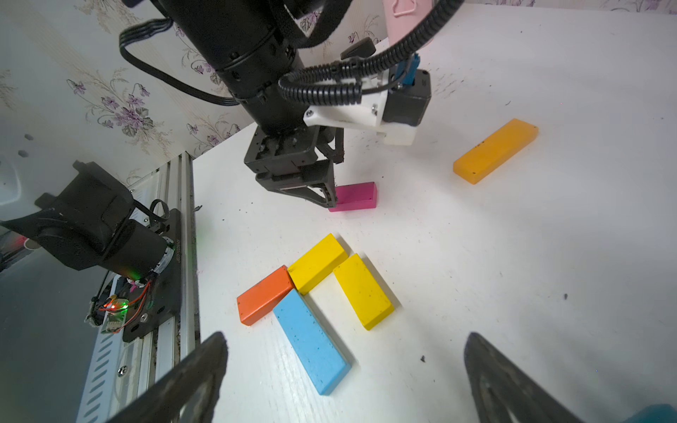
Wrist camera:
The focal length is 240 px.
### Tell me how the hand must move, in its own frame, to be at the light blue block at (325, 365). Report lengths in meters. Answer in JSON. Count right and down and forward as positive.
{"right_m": -0.013, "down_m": 0.101, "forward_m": 0.056}

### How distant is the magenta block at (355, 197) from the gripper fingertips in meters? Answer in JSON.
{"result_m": 0.200}

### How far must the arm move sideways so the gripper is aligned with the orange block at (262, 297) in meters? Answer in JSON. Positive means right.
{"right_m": -0.083}

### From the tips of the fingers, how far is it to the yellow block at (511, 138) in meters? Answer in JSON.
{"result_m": 0.278}

